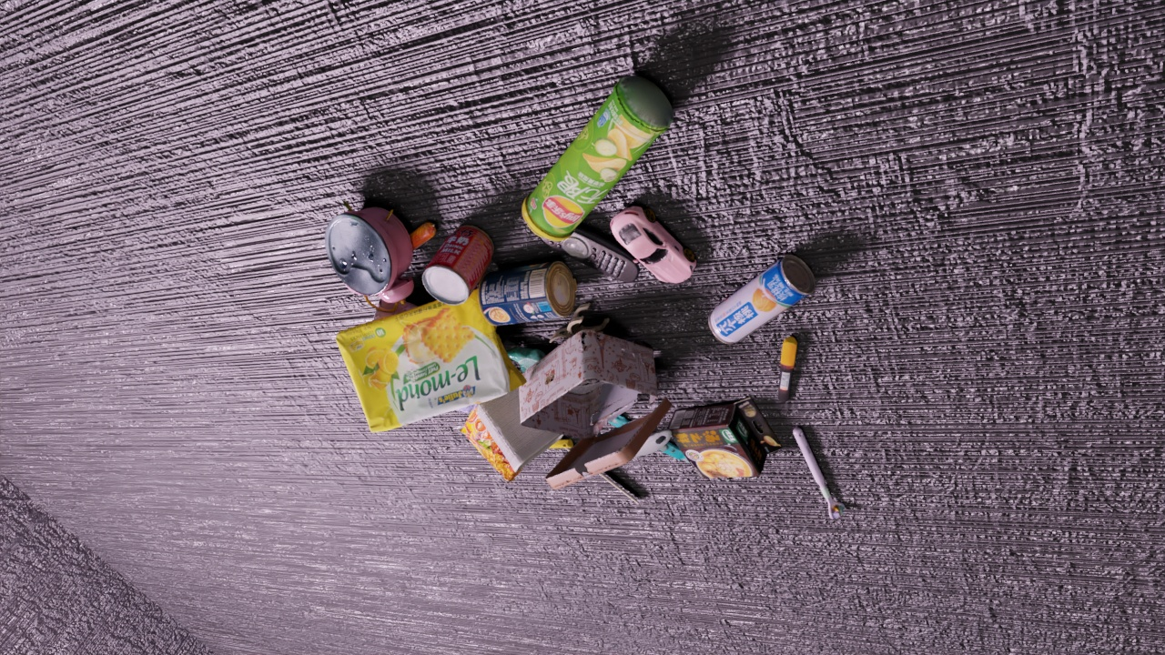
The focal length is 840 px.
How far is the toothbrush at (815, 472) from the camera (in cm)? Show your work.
Edges: (797, 426), (838, 518)
True size across the line of sight ≈ 14.7 cm
Apparent size = √((838 − 797)² + (518 − 426)²) = 101 px
Depth = focal length × true size / apparent size = 840 × 14.7 / 101 = 122.3 cm
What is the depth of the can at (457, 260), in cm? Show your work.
Edges: (483, 230), (435, 299)
True size across the line of sight ≈ 11.0 cm
Apparent size = √((483 − 435)² + (299 − 230)²) = 84 px
Depth = focal length × true size / apparent size = 840 × 11.0 / 84 = 110.0 cm
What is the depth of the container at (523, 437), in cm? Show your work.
Edges: (491, 400), (534, 457)
True size across the line of sight ≈ 11.0 cm
Apparent size = √((534 − 491)² + (457 − 400)²) = 71 px
Depth = focal length × true size / apparent size = 840 × 11.0 / 71 = 130.1 cm
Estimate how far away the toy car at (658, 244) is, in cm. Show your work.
Edges: (619, 211), (687, 279)
True size across the line of sight ≈ 11.7 cm
Apparent size = √((687 − 619)² + (279 − 211)²) = 96 px
Depth = focal length × true size / apparent size = 840 × 11.7 / 96 = 102.4 cm
